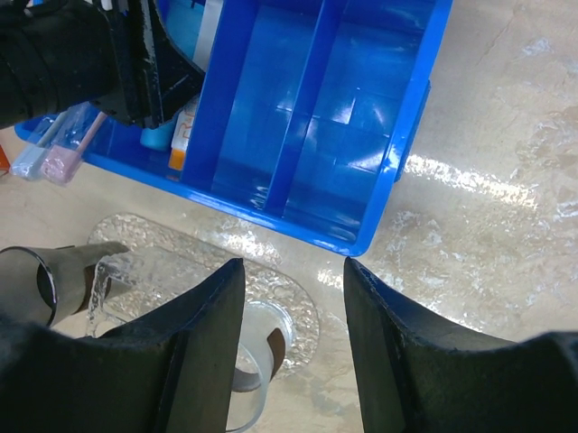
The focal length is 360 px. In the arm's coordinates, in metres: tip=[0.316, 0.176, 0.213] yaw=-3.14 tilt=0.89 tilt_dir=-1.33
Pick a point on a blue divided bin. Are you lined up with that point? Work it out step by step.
Blue divided bin: pixel (316, 89)
Going straight down, the gripper lands at: (336, 243)
Error right in the picture: about -0.030 m
Error up in the picture: about 0.135 m
Picture right, in the arm's axes = (cos(yaw), sin(yaw)) = (cos(-3.14), sin(-3.14)) = (-1.000, -0.002)
Picture up, in the arm's axes = (-sin(yaw), cos(yaw)) = (0.002, -1.000)
Move = error right * picture right + error up * picture up = -0.030 * (-1.000, -0.002) + 0.135 * (0.002, -1.000) = (0.030, -0.135) m
New position = tip + move = (0.316, 0.176) + (0.030, -0.135) = (0.346, 0.041) m
Distance to move = sqrt(0.030^2 + (-0.135)^2) = 0.138 m
Lined up (within 0.02 m)? 0.138 >= 0.02, so no
